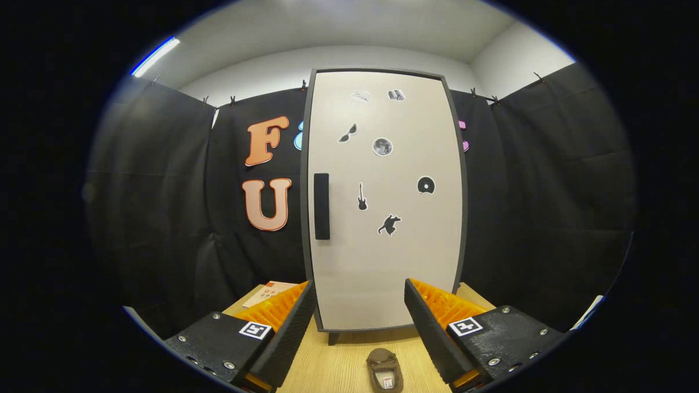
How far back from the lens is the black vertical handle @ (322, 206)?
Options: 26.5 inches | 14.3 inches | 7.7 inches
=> 14.3 inches
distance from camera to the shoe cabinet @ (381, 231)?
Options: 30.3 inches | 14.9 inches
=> 14.9 inches
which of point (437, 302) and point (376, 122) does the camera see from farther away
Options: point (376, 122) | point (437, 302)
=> point (376, 122)
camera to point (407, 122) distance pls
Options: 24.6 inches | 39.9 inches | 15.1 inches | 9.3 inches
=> 15.1 inches
